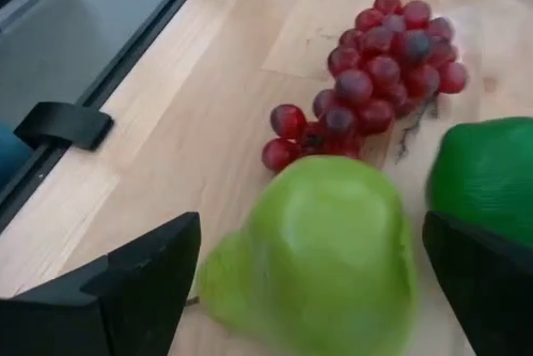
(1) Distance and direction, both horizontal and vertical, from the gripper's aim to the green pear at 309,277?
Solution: 0.1in to the left / 0.4in down
